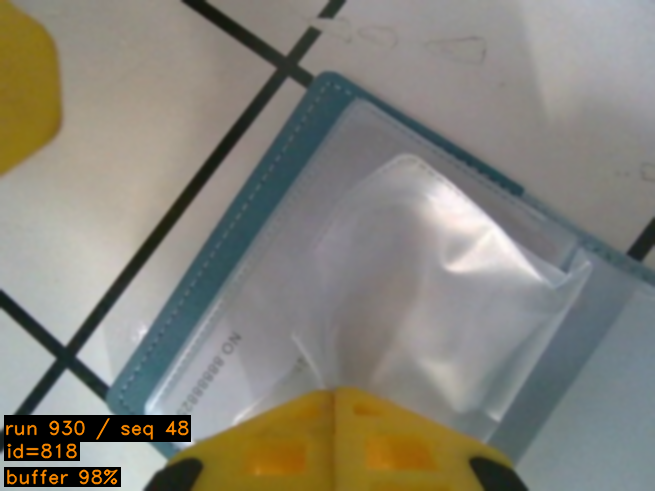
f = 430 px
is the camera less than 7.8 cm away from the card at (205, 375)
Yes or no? No
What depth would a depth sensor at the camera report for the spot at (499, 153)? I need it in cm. 10.9 cm
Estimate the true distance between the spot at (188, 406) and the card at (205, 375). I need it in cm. 0.9 cm
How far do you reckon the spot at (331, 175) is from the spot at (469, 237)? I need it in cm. 3.8 cm
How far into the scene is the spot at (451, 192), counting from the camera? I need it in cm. 10.2 cm
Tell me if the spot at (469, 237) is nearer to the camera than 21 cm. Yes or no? Yes
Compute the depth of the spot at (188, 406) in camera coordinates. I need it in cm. 11.0 cm
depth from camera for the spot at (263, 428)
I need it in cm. 7.3 cm
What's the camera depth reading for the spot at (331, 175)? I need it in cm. 11.2 cm
